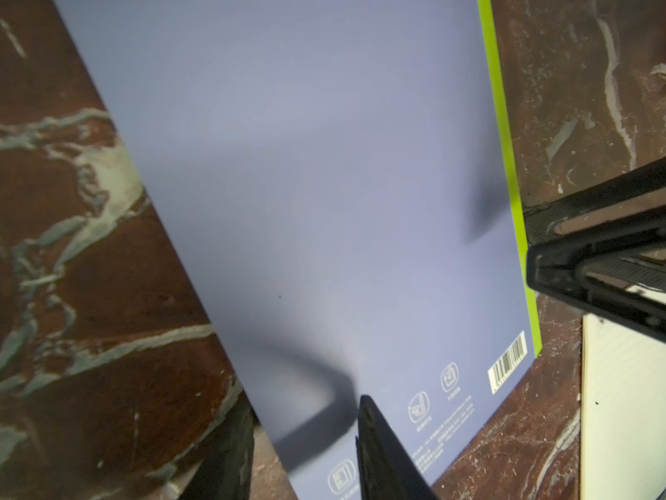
Prompt: Measure how far the violet notebook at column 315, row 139 is from the gripper's fingertips. (Unit: inches)
Response: Approximately 3.2 inches

